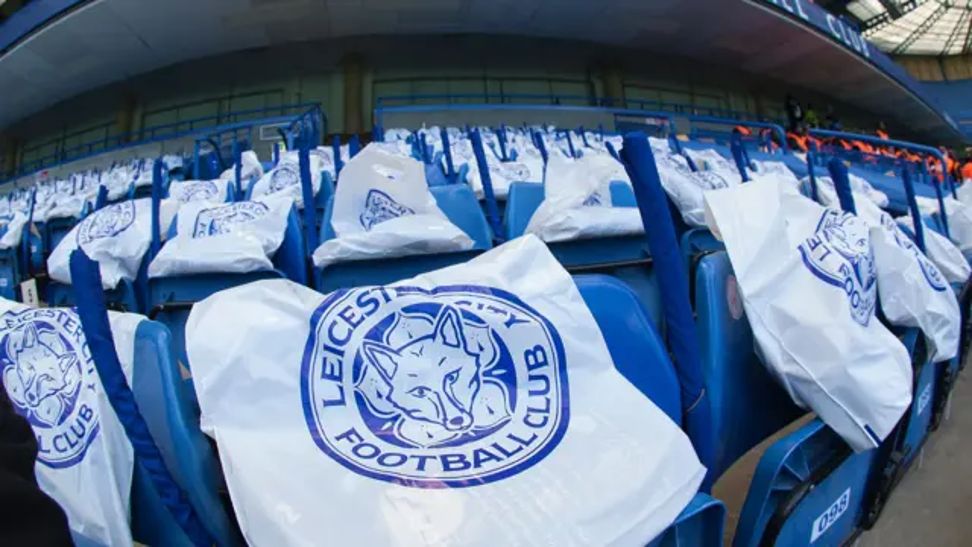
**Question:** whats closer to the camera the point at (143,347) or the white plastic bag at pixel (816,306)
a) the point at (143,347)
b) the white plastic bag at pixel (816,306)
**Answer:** a

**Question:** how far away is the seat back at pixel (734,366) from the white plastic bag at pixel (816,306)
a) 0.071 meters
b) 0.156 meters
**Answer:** b

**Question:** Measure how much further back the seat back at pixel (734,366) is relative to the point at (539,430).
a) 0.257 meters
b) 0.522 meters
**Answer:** a

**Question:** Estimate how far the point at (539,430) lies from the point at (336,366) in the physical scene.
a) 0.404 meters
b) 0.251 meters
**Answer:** b

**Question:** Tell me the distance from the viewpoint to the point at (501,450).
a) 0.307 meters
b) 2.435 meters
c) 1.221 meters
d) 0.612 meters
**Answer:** d

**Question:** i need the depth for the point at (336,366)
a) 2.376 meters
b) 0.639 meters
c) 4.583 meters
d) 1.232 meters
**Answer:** b

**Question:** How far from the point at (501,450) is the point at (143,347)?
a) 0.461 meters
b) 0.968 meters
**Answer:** a

